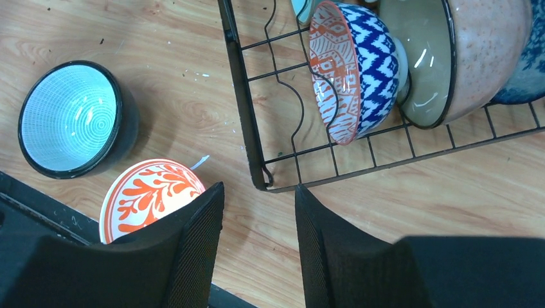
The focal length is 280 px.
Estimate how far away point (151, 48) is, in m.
0.351
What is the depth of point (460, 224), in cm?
25.8
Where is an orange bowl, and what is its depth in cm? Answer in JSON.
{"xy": [157, 186], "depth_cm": 29.4}
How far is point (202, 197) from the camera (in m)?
0.121
